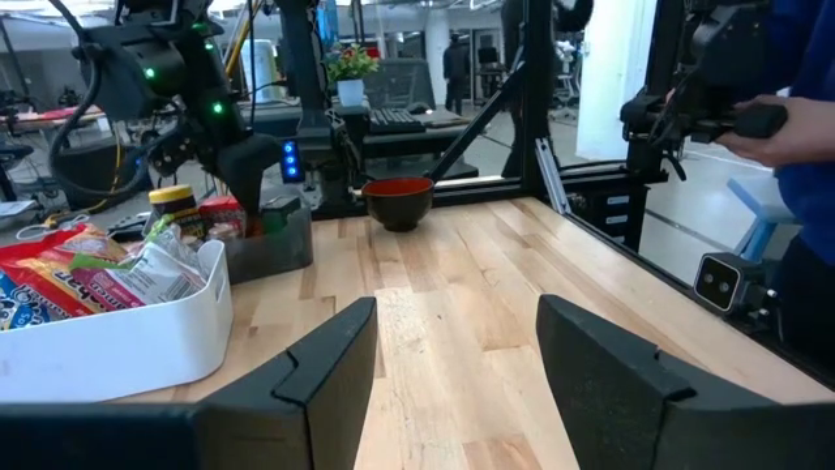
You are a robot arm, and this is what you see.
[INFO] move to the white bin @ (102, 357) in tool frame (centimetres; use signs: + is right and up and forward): -26.1, -14.4, +17.9
